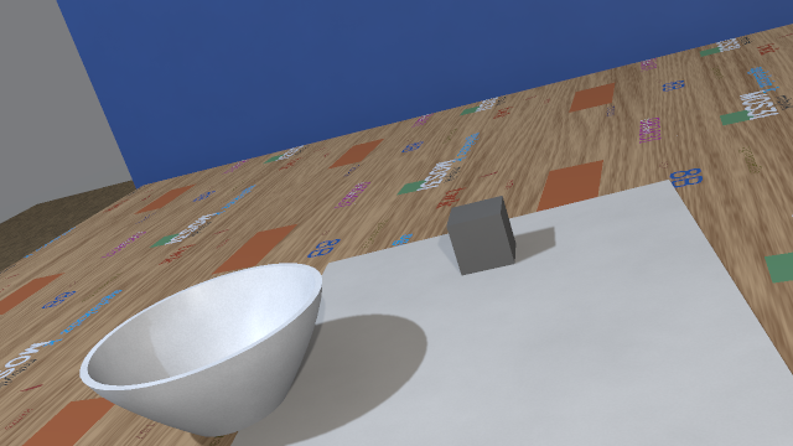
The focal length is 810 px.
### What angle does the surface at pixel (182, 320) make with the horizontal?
59°

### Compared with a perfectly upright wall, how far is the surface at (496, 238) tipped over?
0°

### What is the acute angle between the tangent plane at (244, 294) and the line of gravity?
30°

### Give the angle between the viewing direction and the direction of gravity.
73°

